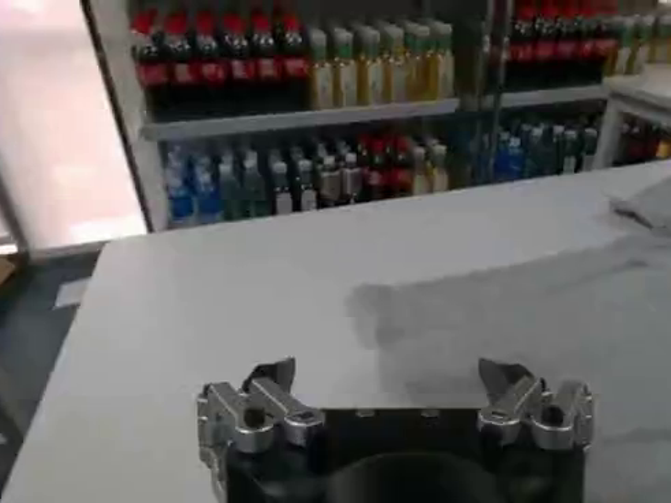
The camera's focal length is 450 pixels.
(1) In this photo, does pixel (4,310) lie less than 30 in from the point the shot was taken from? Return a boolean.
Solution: false
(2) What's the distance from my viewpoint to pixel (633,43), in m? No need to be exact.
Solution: around 1.38 m
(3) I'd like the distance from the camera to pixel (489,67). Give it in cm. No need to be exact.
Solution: around 121 cm
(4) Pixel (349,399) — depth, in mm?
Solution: around 311 mm
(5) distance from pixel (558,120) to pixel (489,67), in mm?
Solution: around 510 mm
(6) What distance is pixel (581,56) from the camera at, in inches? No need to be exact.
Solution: around 54 in
